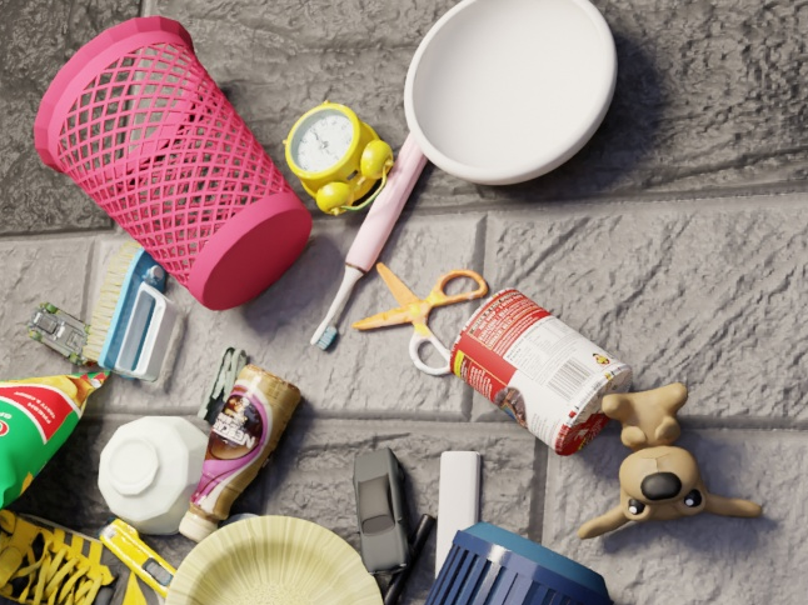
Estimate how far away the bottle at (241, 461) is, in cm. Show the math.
Opposite edges: (275, 374), (190, 538)
Actual size across the view ≈ 16.8 cm
Size in pixels = √((275 − 190)² + (538 − 374)²) = 185 px
Focal length ≈ 1150 px
Depth = focal length × actual size / size in pixels = 1150 × 16.8 / 185 = 104.4 cm
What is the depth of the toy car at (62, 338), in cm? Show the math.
Opposite edges: (28, 322), (89, 360)
Actual size across the view ≈ 7.3 cm
Size in pixels = √((89 − 28)² + (360 − 322)²) = 72 px
Depth = focal length × actual size / size in pixels = 1150 × 7.3 / 72 = 116.6 cm
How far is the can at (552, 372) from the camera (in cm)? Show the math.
Opposite edges: (466, 324), (608, 421)
Actual size across the view ≈ 13.8 cm
Size in pixels = √((608 − 466)² + (421 − 324)²) = 172 px
Depth = focal length × actual size / size in pixels = 1150 × 13.8 / 172 = 92.3 cm
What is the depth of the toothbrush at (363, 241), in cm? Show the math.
Opposite edges: (418, 144), (317, 346)
Actual size across the view ≈ 20.5 cm
Size in pixels = √((418 − 317)² + (346 − 144)²) = 226 px
Depth = focal length × actual size / size in pixels = 1150 × 20.5 / 226 = 104.3 cm
